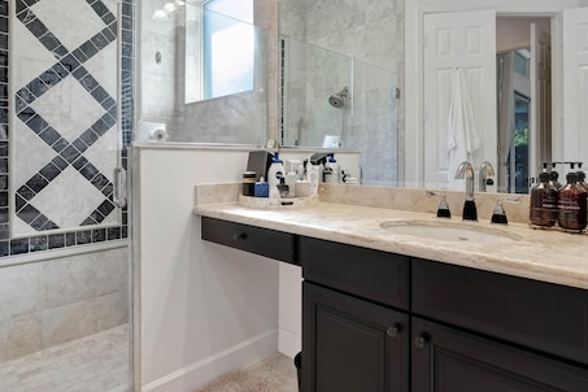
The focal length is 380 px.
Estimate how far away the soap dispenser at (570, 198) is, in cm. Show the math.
Edges: (572, 170), (572, 232)
True span ≈ 17.9 cm
Span in pixels = 232 - 170 = 62 px
Distance = focal length · true span / span in pixels = 380 · 17.9 / 62 = 109.7 cm
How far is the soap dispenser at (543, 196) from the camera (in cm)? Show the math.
Edges: (544, 164), (542, 227)
True span ≈ 19.3 cm
Span in pixels = √((544 - 542)² + (227 - 164)²) = 63 px
Distance = focal length · true span / span in pixels = 380 · 19.3 / 63 = 116.4 cm
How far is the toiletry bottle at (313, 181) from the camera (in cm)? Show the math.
Edges: (310, 160), (310, 197)
True span ≈ 17.8 cm
Span in pixels = 197 - 160 = 37 px
Distance = focal length · true span / span in pixels = 380 · 17.8 / 37 = 182.8 cm
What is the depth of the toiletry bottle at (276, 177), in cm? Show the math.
Edges: (276, 152), (275, 197)
True span ≈ 21.1 cm
Span in pixels = √((276 - 275)² + (197 - 152)²) = 45 px
Distance = focal length · true span / span in pixels = 380 · 21.1 / 45 = 178.2 cm
